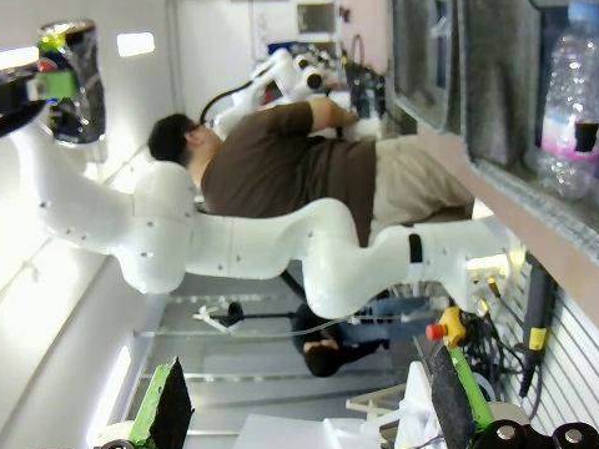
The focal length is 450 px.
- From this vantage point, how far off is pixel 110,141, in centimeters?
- About 351.6 cm from the camera.
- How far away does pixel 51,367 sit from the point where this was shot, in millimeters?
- Looks like 2329 mm.
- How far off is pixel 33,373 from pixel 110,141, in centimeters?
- The distance is about 206.9 cm.
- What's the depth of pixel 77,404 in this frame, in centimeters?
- Pixel 77,404 sits about 254.3 cm away.
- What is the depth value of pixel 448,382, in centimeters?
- Close to 12.5 cm.
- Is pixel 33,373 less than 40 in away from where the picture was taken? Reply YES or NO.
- NO
